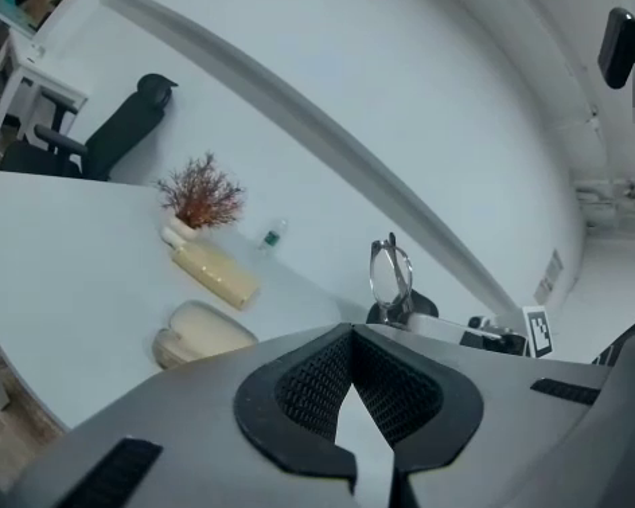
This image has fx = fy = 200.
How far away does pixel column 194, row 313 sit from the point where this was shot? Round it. 35 cm
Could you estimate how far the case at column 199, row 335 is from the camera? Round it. 33 cm
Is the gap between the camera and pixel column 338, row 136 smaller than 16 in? No
